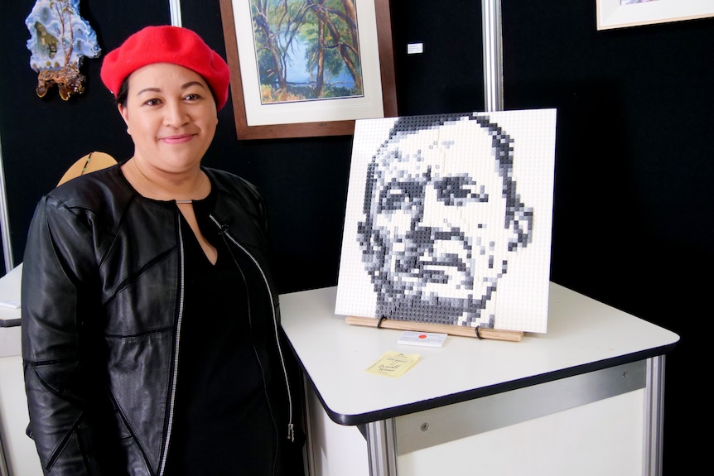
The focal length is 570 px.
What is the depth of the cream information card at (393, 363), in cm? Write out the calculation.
Edges: (366, 371), (419, 356)
Physical span ≈ 11.3 cm
Apparent span = sqrt((419 - 366)^2 + (371 - 356)^2) = 55 px
Distance = focal length * physical span / apparent span = 570 * 11.3 / 55 = 117.1 cm
